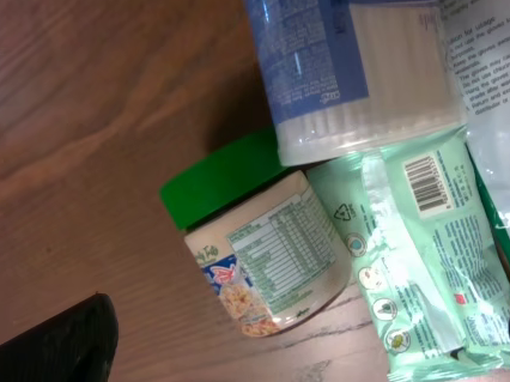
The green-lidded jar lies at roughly six inches from the camera.
